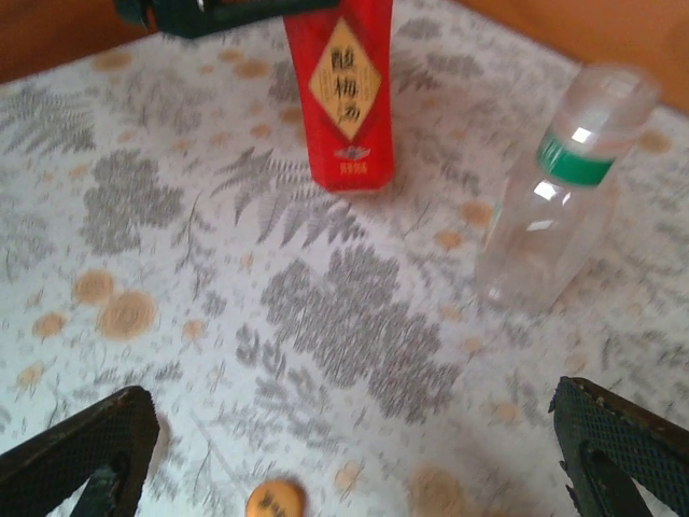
the white bottle at (553, 214) offset from fingertips along pointing direction: 14.6 cm
end effector lateral offset to the white bottle at (553, 214): 11.2 cm right
